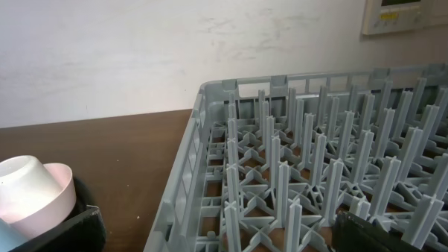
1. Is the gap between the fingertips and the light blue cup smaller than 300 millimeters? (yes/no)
Yes.
